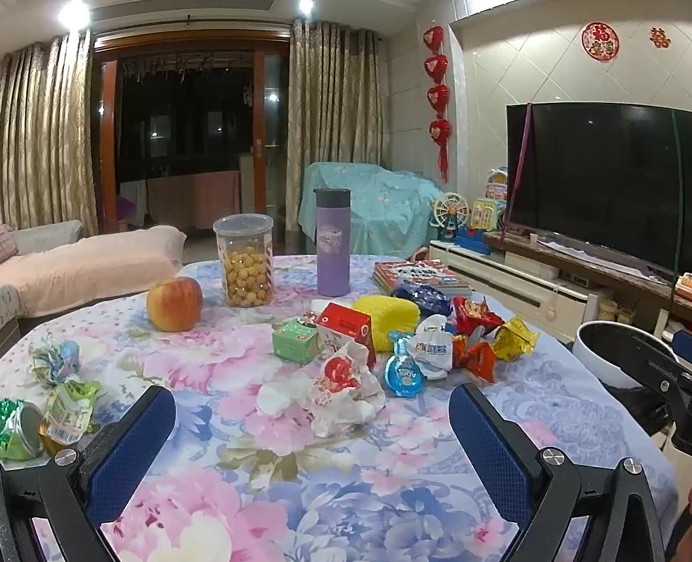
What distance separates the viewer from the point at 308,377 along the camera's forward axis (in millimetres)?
364

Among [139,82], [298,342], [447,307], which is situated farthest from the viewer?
[139,82]

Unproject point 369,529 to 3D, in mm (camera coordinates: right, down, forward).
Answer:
(21, 169, 181)

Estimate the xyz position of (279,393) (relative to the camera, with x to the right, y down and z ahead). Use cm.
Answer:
(-6.9, 11.9, 33.3)

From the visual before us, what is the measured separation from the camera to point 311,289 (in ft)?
2.146

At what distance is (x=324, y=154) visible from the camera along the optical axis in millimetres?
2766

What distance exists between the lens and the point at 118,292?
4.429 ft

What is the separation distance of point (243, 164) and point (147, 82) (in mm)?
1484

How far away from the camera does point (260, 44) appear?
7.854ft

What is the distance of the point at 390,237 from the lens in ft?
6.943

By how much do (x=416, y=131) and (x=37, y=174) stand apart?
3.194 m

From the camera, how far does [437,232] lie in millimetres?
2191

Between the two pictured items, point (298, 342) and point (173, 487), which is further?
point (298, 342)

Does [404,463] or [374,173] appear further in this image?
[374,173]

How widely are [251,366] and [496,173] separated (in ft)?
6.900

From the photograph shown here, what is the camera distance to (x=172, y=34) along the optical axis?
1.948 m

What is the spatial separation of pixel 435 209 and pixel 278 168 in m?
1.471

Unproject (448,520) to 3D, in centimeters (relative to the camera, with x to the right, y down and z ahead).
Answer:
(7.9, 16.9, 18.6)

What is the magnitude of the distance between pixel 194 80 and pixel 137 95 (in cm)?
64.4

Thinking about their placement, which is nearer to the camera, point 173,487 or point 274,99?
point 173,487

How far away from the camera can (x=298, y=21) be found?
2253 mm

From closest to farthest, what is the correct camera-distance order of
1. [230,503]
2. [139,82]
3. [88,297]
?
[230,503]
[88,297]
[139,82]

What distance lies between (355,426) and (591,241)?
62.53 inches
